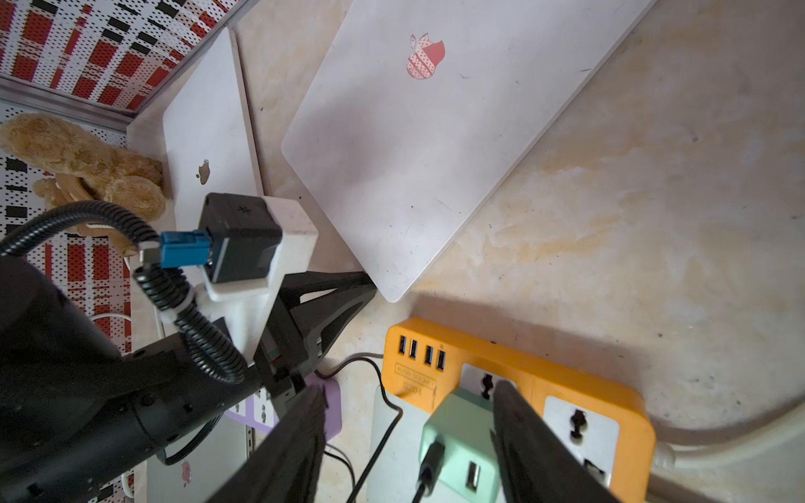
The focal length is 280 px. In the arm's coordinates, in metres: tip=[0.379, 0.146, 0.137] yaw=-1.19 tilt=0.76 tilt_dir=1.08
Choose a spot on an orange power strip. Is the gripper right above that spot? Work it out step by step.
Orange power strip: at (535, 385)
Where the gripper would land: (496, 339)
Offset right in the picture ≈ 0.028 m
Offset up in the picture ≈ -0.017 m
Picture right, in the arm's axes = (cos(yaw), sin(yaw)) = (cos(-1.19), sin(-1.19)) = (0.372, -0.928)
Picture up, in the arm's axes = (-sin(yaw), cos(yaw)) = (0.928, 0.372)
Move = offset right · picture right + offset up · picture up = 0.028 · (0.372, -0.928) + (-0.017) · (0.928, 0.372) = (-0.005, -0.032) m
New position = tip + move = (0.379, 0.146) + (-0.005, -0.032) = (0.374, 0.114) m
Length of the move = √((-0.005)² + (-0.032)²) = 0.032 m
Lined up (within 0.02 m)? 0.032 ≥ 0.02, so no
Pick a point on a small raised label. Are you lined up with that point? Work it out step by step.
Small raised label: at (414, 377)
Where the gripper would land: (496, 339)
Offset right in the picture ≈ -0.052 m
Offset up in the picture ≈ -0.027 m
Picture right, in the arm's axes = (cos(yaw), sin(yaw)) = (cos(-1.19), sin(-1.19)) = (0.372, -0.928)
Picture up, in the arm's axes = (-sin(yaw), cos(yaw)) = (0.928, 0.372)
Move = offset right · picture right + offset up · picture up = -0.052 · (0.372, -0.928) + (-0.027) · (0.928, 0.372) = (-0.044, 0.038) m
New position = tip + move = (0.379, 0.146) + (-0.044, 0.038) = (0.335, 0.184) m
Length of the move = √((-0.044)² + 0.038²) = 0.058 m
Lined up (within 0.02 m)? 0.058 ≥ 0.02, so no
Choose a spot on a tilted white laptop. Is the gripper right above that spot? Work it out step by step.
Tilted white laptop: at (435, 143)
Where the gripper would land: (496, 339)
Offset right in the picture ≈ -0.037 m
Offset up in the picture ≈ 0.136 m
Picture right, in the arm's axes = (cos(yaw), sin(yaw)) = (cos(-1.19), sin(-1.19)) = (0.372, -0.928)
Picture up, in the arm's axes = (-sin(yaw), cos(yaw)) = (0.928, 0.372)
Move = offset right · picture right + offset up · picture up = -0.037 · (0.372, -0.928) + 0.136 · (0.928, 0.372) = (0.112, 0.085) m
New position = tip + move = (0.379, 0.146) + (0.112, 0.085) = (0.491, 0.231) m
Length of the move = √(0.112² + 0.085²) = 0.141 m
Lined up (within 0.02 m)? 0.141 ≥ 0.02, so no
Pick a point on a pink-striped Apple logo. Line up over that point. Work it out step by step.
Pink-striped Apple logo: at (424, 55)
Where the gripper would land: (496, 339)
Offset right in the picture ≈ -0.045 m
Offset up in the picture ≈ 0.201 m
Picture right, in the arm's axes = (cos(yaw), sin(yaw)) = (cos(-1.19), sin(-1.19)) = (0.372, -0.928)
Picture up, in the arm's axes = (-sin(yaw), cos(yaw)) = (0.928, 0.372)
Move = offset right · picture right + offset up · picture up = -0.045 · (0.372, -0.928) + 0.201 · (0.928, 0.372) = (0.170, 0.117) m
New position = tip + move = (0.379, 0.146) + (0.170, 0.117) = (0.549, 0.263) m
Length of the move = √(0.170² + 0.117²) = 0.206 m
Lined up to begin with (within 0.02 m)? 0.206 ≥ 0.02, so no
